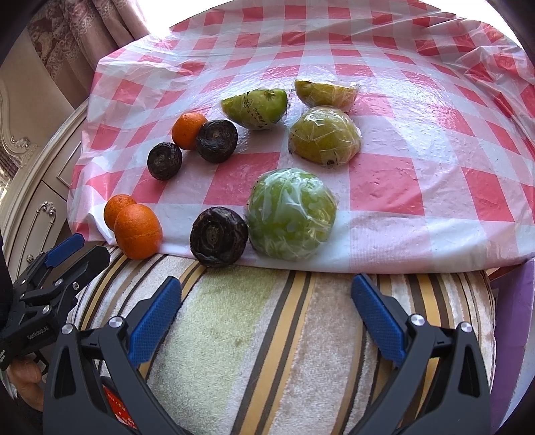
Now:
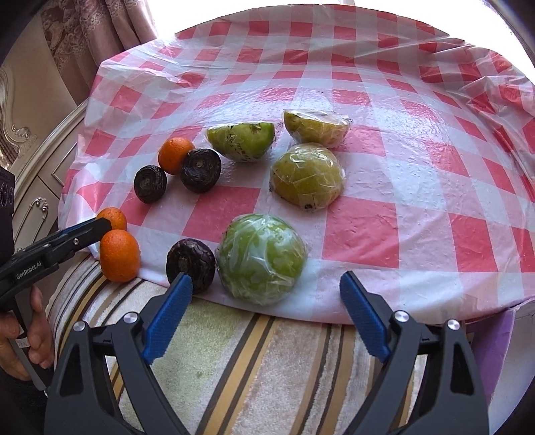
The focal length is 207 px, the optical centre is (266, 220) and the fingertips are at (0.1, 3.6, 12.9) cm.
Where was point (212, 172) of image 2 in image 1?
[230, 140]
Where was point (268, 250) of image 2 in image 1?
[302, 196]
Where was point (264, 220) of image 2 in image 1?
[293, 170]
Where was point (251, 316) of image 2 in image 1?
[287, 274]
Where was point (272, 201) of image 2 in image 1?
[293, 162]
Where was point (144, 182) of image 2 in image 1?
[158, 159]
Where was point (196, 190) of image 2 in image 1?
[214, 160]
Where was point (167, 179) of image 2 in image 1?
[181, 154]
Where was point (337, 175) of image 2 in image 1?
[354, 132]
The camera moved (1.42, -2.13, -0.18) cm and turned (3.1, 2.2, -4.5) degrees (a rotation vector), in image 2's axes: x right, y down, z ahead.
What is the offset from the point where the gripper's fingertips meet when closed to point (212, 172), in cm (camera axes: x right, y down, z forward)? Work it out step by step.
In image 1: (230, 140)
Lens distortion: too large to triangulate
Depth by eye: about 17.5 cm
Right of the camera: about -4.8 cm
Down from the camera: about -4.2 cm
Offset = (right, down, depth) - fingertips = (-4.8, -4.2, 17.5) - (0.1, 3.6, 12.9) = (-4.9, -7.8, 4.6) cm
Is that point where the fingertips would close? no
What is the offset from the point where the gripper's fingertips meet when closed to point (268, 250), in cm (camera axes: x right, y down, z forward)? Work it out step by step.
In image 1: (302, 196)
Lens distortion: small
Corrected for the turn = (302, 196) rotated by (-3.1, -2.2, 4.5) degrees = (295, 210)
Disparity in y = 210 - 250 = -40 px
Pixels from centre = 210 - 220 = -10 px
Depth = (focal length * move down - pixels from centre * move ahead) / disparity = (207 * (-2.13) - (-10) * (-0.18)) / (-40) = (-440.91 - 1.8) / (-40) = -442.71 / (-40) = 11.1 cm
Right of the camera = (x - centre x) * depth / focal length = (268 - 266) * 11.1 / 207 = 0.1 cm
Down from the camera = (y - centre y) * depth / focal length = (250 - 220) * 11.1 / 207 = 1.6 cm
Offset = (right, down, depth) - fingertips = (0.1, 1.6, 11.1) - (0.1, 3.6, 12.9) = (0.0, -2.0, -1.8) cm
Is that point where the fingertips would close? no
